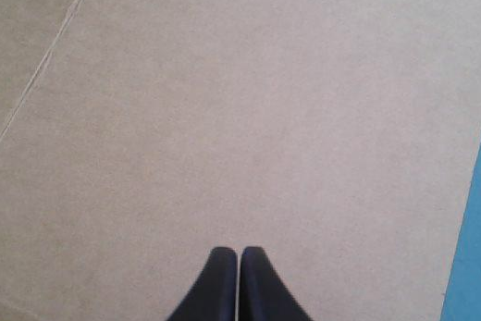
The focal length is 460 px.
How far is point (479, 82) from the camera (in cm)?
27.6
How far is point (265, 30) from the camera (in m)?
0.306
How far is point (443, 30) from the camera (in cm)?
29.1
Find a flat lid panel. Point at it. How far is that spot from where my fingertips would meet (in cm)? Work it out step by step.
Where the fingertips would meet: at (236, 279), depth: about 12.2 cm
Flat lid panel: at (215, 98), depth: about 29.2 cm
Ahead = object depth - fingertip depth = 29.2 - 12.2 = 17.0 cm
Right of the fingertips: about -1.2 cm
Down from the fingertips: about -7.1 cm
Distance = sqrt(ahead^2 + right^2 + down^2) = sqrt(17.0^2 + (-1.2)^2 + (-7.1)^2) = 18.5 cm
